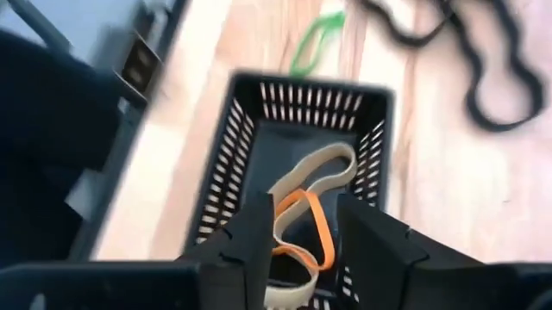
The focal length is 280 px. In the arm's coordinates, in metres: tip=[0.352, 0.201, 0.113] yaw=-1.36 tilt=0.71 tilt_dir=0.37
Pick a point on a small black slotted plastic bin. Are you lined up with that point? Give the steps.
Small black slotted plastic bin: at (288, 115)
Where the gripper would land if lowered straight down: (310, 227)
Error right in the picture: about -0.015 m
Error up in the picture: about 0.088 m
Picture right, in the arm's axes = (cos(yaw), sin(yaw)) = (cos(-1.36), sin(-1.36)) = (0.209, -0.978)
Picture up, in the arm's axes = (-sin(yaw), cos(yaw)) = (0.978, 0.209)
Move = error right * picture right + error up * picture up = -0.015 * (0.209, -0.978) + 0.088 * (0.978, 0.209) = (0.083, 0.033) m
Target = tip + move = (0.352, 0.201) + (0.083, 0.033) = (0.435, 0.234) m
Distance to move = sqrt(0.083^2 + 0.033^2) = 0.089 m
Lined up (within 0.02 m)? 0.089 >= 0.02, so no
